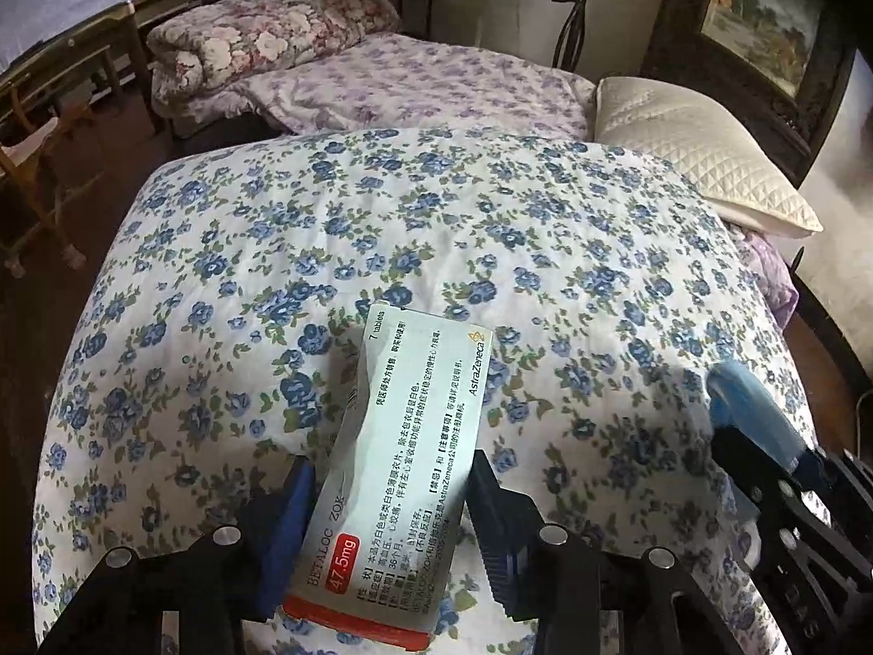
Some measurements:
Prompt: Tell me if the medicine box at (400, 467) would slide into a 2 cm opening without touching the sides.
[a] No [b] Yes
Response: a

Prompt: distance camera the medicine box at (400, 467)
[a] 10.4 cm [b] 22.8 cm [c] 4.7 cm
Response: a

